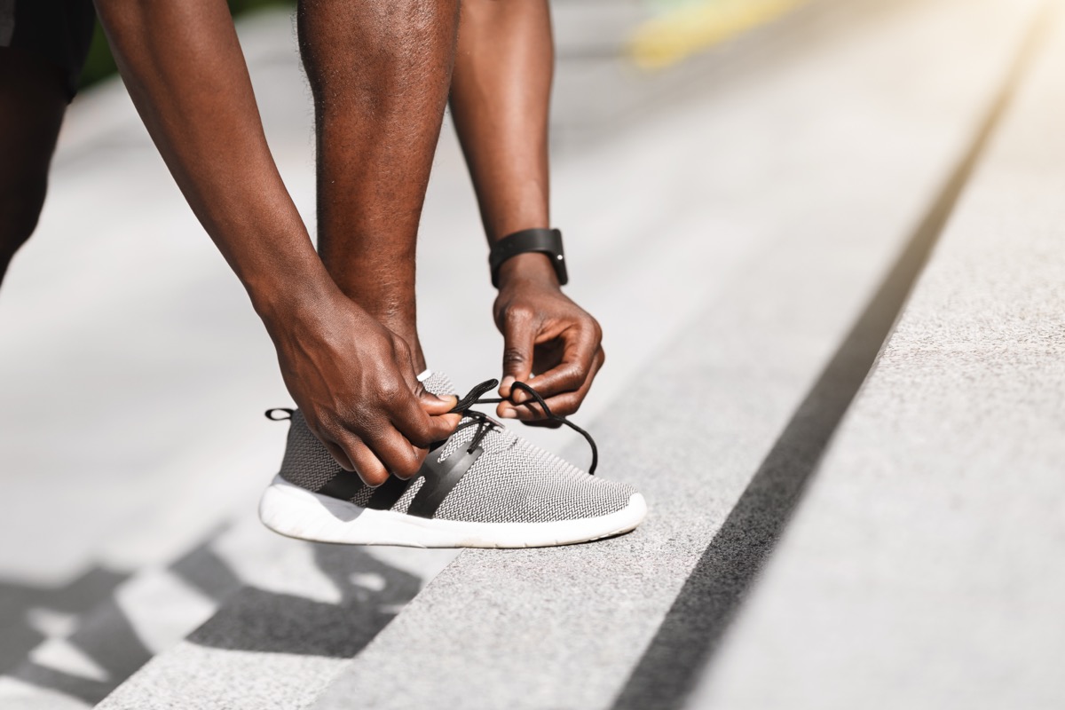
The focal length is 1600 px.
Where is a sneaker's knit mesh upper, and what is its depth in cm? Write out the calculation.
Location: (485, 484)
Edges: (284, 454), (629, 496)
Apparent span = sqrt((629 - 284)^2 + (496 - 454)^2) = 348 px
Physical span: about 26.7 cm
Depth = focal length * physical span / apparent span = 1600 * 26.7 / 348 = 122.8 cm
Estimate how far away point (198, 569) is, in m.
1.744
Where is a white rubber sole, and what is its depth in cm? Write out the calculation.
Location: (422, 530)
Edges: (259, 514), (633, 527)
Apparent span = sqrt((633 - 259)^2 + (527 - 514)^2) = 374 px
Physical span: about 28.7 cm
Depth = focal length * physical span / apparent span = 1600 * 28.7 / 374 = 122.8 cm
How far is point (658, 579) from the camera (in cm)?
115.6
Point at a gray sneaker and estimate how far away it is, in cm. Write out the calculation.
Location: (447, 492)
Edges: (265, 492), (642, 498)
Apparent span = sqrt((642 - 265)^2 + (498 - 492)^2) = 377 px
Physical span: about 29.0 cm
Depth = focal length * physical span / apparent span = 1600 * 29.0 / 377 = 123.1 cm
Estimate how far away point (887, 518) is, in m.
0.977
